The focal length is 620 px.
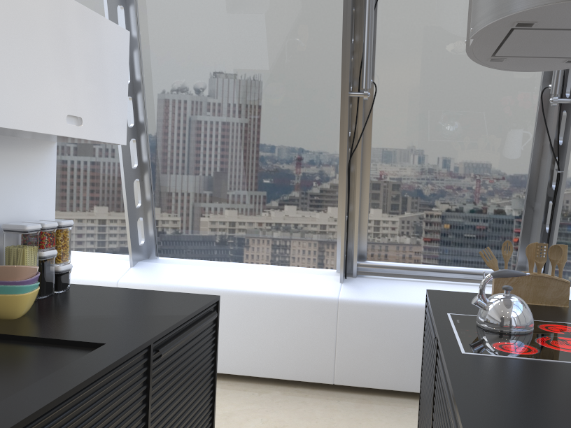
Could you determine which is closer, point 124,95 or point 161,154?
point 124,95

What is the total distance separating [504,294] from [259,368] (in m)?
2.15

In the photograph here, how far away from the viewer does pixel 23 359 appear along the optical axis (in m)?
1.84

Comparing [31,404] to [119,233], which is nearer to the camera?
[31,404]

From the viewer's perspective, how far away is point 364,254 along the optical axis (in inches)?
176

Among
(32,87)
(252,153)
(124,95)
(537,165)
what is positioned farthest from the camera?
(252,153)

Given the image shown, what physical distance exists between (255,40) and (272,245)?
57.8 inches

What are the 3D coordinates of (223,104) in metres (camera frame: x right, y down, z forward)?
(-0.43, -0.76, 4.33)

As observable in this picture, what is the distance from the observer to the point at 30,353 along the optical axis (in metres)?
1.90

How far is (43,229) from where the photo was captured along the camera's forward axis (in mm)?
2582

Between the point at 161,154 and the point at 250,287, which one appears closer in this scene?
the point at 250,287

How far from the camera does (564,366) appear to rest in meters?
1.93

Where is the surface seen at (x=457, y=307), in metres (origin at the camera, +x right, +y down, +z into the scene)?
(0.79, 0.43, 2.81)

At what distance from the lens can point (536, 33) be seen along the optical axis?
2.08m

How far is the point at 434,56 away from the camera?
13.0 ft

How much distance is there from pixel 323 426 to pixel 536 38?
2387 mm

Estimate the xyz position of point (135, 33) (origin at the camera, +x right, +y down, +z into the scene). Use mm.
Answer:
(-1015, -1219, 4257)

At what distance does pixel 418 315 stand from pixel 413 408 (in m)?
0.59

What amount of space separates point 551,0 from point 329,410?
276 centimetres

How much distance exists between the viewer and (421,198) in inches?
168

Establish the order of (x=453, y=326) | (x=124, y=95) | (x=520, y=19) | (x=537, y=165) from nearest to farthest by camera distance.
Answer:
1. (x=520, y=19)
2. (x=453, y=326)
3. (x=124, y=95)
4. (x=537, y=165)

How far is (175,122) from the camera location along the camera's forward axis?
4.44m

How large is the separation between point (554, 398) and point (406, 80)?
2771 mm
